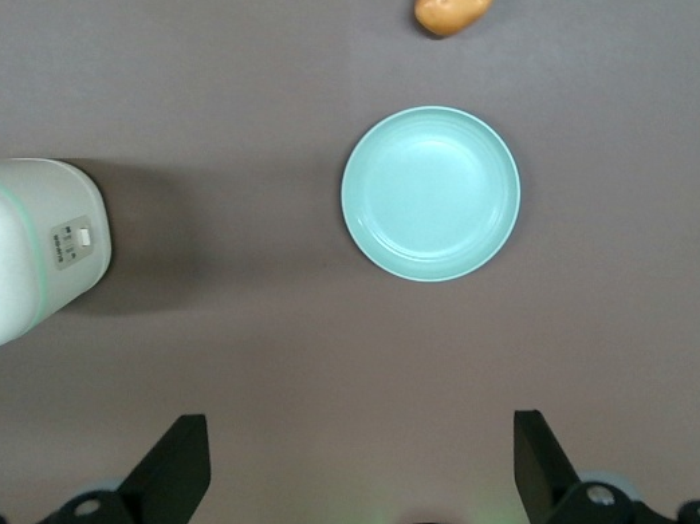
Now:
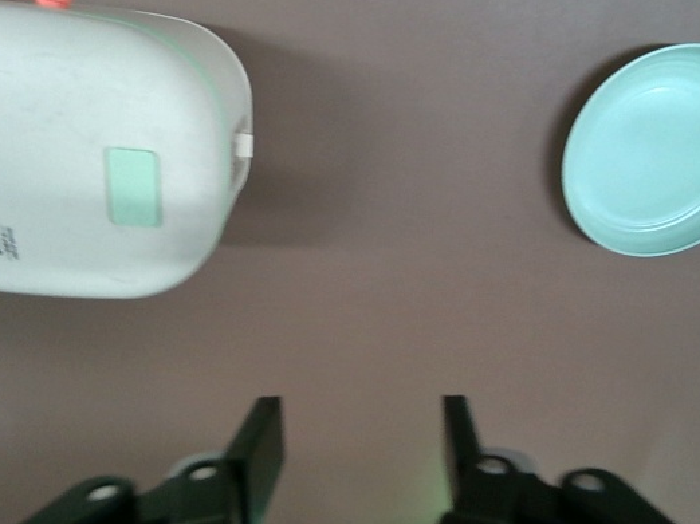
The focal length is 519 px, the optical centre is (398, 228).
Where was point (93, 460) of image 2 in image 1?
[42, 515]
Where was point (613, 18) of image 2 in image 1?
[360, 99]
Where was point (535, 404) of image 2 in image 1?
[403, 429]
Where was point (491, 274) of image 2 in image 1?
[326, 314]
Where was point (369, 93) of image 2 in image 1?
[192, 186]
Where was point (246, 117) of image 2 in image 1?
[86, 217]
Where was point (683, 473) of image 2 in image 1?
hidden
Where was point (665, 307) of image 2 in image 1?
[492, 325]
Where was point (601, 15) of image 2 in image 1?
[349, 99]
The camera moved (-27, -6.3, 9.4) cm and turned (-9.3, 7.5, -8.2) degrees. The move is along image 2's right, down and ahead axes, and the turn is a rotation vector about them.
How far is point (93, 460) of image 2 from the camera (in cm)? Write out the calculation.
Same point in image 1: (42, 515)
Lens distortion: small
Without the rotation = (42, 515) rotated by (9.3, -7.5, 8.2) degrees = (-73, 379)
Disparity in x = -73 - 93 = -166 px
Pixels from centre = -73 - 398 = -471 px
Depth = (focal length * move right - pixels from centre * move ahead) / disparity = (519 * (-27) - (-471) * 9.4) / (-166) = (-14013 - (-4427.4)) / (-166) = -9585.6 / (-166) = 57.7 cm
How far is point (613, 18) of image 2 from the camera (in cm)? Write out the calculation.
Same point in image 1: (360, 99)
Lens distortion: small
Without the rotation = (360, 99) rotated by (9.3, -7.5, 8.2) degrees = (313, -8)
Disparity in x = 313 - 613 = -300 px
Pixels from centre = 313 - 398 = -85 px
Depth = (focal length * move right - pixels from centre * move ahead) / disparity = (519 * (-27) - (-85) * 9.4) / (-300) = (-14013 - (-799)) / (-300) = -13214 / (-300) = 44.0 cm
